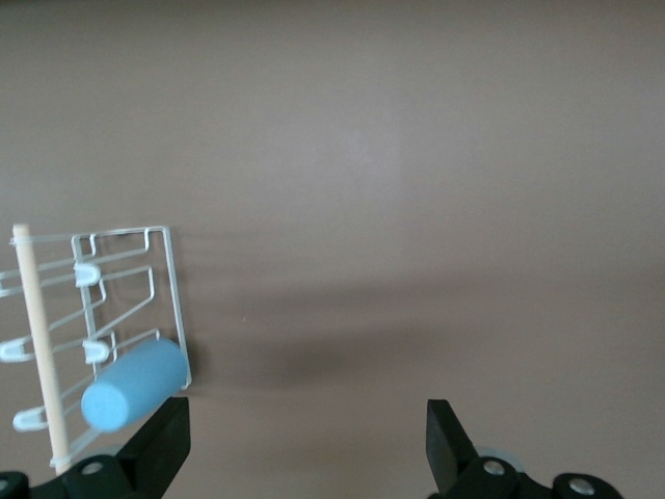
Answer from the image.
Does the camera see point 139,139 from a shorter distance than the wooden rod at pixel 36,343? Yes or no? no
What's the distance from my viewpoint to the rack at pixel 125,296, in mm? 562 millimetres
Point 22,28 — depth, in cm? 52.7 centimetres
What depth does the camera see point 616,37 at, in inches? 19.7 inches
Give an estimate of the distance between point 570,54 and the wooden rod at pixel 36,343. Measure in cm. 69.2 centimetres
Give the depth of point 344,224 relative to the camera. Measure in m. 0.539 metres
